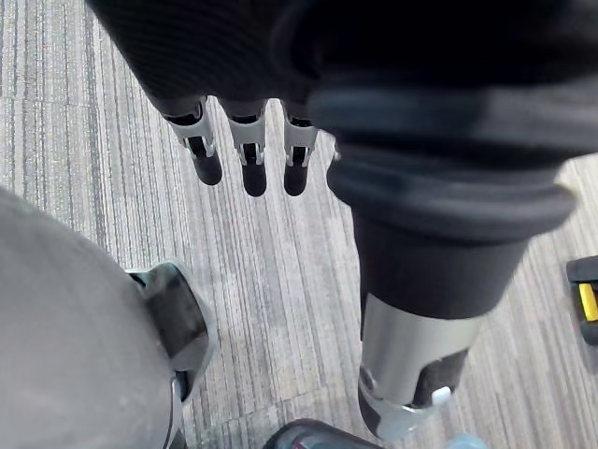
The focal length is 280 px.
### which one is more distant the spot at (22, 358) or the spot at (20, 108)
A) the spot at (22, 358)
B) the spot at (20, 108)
B

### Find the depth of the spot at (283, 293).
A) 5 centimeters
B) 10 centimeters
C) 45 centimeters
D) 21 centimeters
C

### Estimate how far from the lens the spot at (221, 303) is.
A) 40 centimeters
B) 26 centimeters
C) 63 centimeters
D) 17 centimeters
A

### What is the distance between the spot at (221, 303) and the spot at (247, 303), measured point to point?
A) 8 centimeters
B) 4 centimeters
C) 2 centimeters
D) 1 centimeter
B

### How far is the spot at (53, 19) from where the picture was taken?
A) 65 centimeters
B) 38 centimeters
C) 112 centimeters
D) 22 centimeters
B

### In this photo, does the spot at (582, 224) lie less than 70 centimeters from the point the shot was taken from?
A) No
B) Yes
A

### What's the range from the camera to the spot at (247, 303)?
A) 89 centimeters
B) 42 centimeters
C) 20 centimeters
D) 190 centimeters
B

